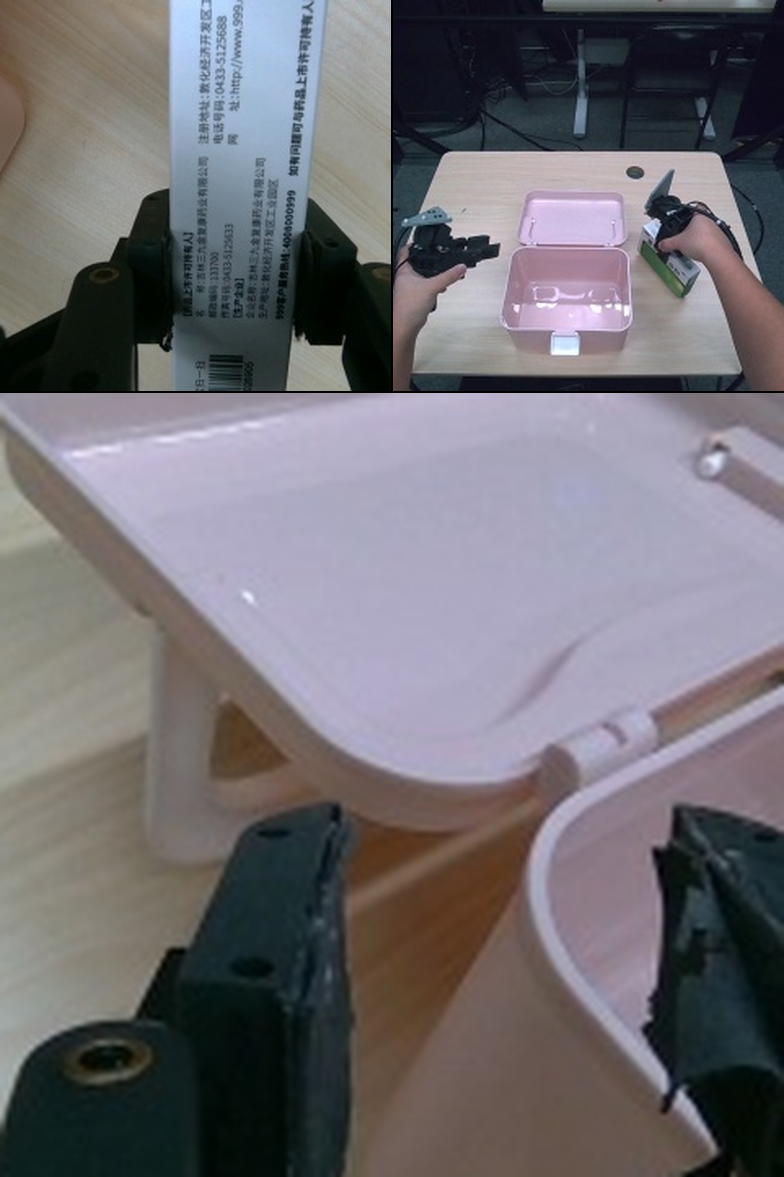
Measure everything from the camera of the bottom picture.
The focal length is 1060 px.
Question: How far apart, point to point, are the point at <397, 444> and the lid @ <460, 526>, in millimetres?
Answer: 38

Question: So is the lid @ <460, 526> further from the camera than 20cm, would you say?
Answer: Yes.

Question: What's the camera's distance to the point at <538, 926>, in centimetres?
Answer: 14.5

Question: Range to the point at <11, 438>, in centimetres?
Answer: 22.2

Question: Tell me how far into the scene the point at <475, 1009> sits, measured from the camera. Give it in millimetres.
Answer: 172

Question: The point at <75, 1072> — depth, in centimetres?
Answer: 6.9

